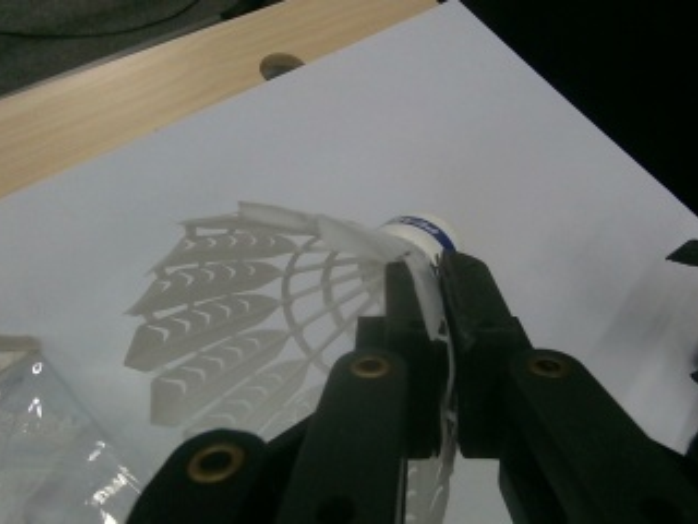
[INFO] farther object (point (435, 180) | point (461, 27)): point (461, 27)
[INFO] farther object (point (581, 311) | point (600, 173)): point (600, 173)
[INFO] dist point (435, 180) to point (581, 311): 181 mm
